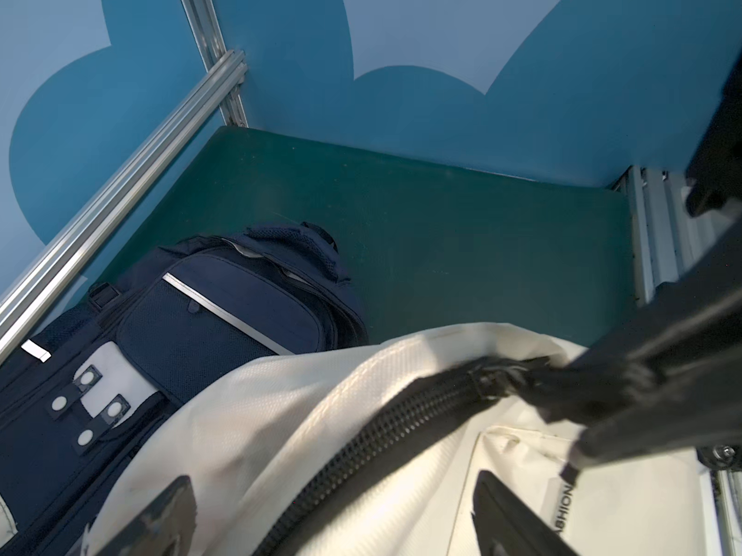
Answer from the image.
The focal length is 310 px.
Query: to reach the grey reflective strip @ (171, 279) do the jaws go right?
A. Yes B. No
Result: B. No
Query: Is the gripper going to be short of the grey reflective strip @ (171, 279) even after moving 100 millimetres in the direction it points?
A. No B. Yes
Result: B. Yes
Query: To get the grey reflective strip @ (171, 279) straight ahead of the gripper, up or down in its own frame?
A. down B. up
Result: A. down
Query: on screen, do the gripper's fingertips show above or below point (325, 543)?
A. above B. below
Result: A. above
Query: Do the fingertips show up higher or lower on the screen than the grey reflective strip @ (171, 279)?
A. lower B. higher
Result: A. lower
